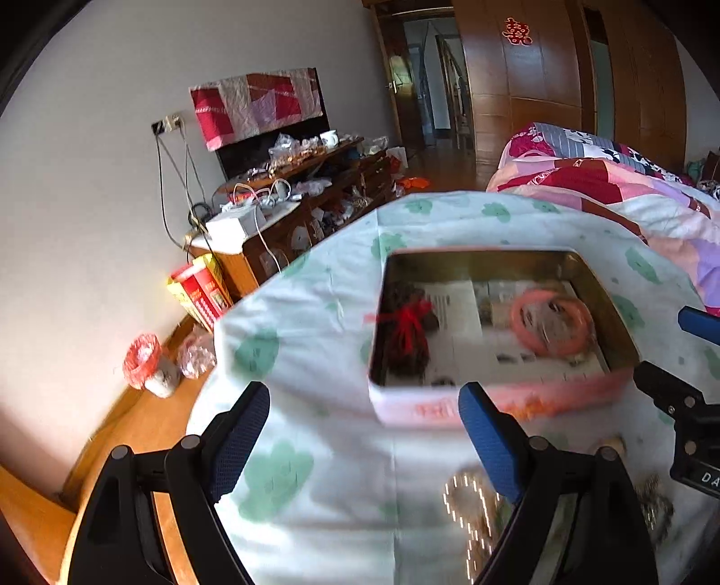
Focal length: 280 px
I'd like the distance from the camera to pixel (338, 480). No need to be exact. 15cm.
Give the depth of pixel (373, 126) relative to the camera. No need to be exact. 226cm.
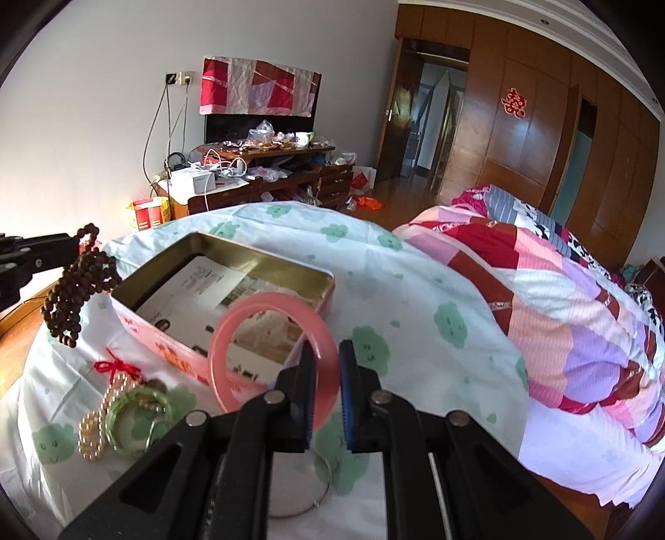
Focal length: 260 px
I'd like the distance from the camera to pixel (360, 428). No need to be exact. 6cm.
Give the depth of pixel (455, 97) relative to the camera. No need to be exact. 320cm.
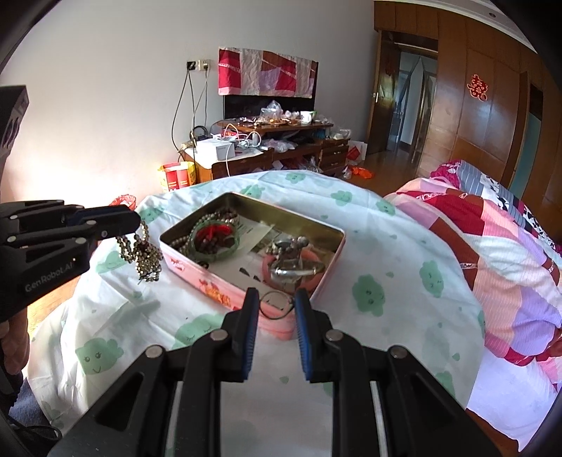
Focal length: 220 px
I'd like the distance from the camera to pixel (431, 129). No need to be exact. 202cm.
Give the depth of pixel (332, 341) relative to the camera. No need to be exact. 7cm.
